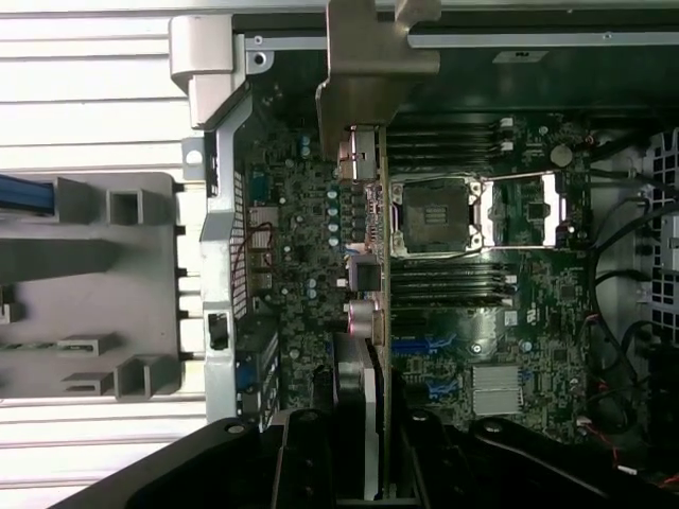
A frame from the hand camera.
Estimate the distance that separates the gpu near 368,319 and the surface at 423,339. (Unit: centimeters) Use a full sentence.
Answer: The segment joining the gpu near 368,319 and the surface at 423,339 has a length of 25.1 centimetres.
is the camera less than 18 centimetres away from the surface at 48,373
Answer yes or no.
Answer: No.
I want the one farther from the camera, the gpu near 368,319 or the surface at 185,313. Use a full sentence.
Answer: Between the surface at 185,313 and the gpu near 368,319, the one that lies farther from the camera is the surface at 185,313.
